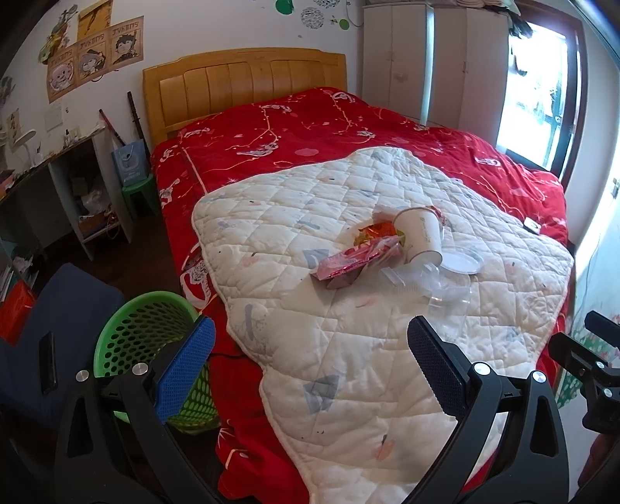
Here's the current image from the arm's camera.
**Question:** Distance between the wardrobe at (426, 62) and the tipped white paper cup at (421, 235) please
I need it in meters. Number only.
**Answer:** 2.117

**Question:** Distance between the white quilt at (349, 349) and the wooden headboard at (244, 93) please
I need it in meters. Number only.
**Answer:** 1.863

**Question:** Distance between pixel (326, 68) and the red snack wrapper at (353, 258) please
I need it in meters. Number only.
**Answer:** 2.173

